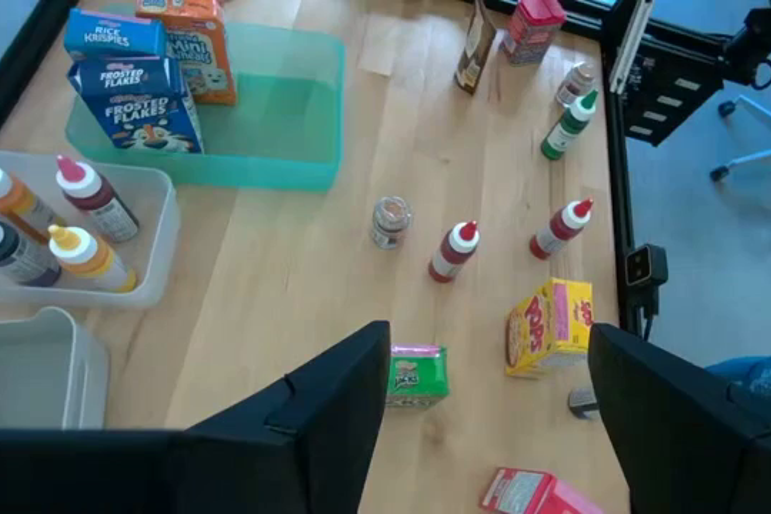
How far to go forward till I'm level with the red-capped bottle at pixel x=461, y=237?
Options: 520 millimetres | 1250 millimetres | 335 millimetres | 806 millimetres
335 millimetres
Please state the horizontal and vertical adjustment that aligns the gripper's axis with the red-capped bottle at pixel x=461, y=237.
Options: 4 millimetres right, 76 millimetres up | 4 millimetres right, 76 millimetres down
4 millimetres right, 76 millimetres down
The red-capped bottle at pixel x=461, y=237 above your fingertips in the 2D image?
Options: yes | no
yes
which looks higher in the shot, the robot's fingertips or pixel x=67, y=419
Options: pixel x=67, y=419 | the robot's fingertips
the robot's fingertips
